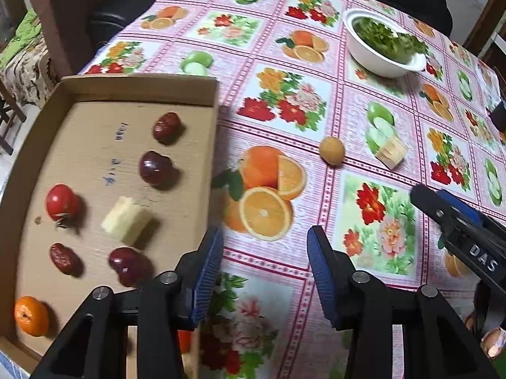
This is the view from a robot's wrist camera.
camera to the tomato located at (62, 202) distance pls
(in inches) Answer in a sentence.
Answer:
Seen from the camera, the tomato located at (62, 202) lies at a depth of 5.6 inches.
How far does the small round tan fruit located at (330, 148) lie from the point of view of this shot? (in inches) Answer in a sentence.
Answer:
The depth of the small round tan fruit located at (330, 148) is 8.6 inches.
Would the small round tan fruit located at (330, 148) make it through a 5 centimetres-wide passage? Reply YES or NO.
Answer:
YES
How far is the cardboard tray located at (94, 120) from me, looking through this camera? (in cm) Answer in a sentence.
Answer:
The cardboard tray located at (94, 120) appears at a camera distance of 21.3 centimetres.
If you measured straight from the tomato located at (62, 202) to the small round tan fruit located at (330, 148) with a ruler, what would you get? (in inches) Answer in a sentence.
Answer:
The small round tan fruit located at (330, 148) lies at a distance from the tomato located at (62, 202) of about 9.6 inches.
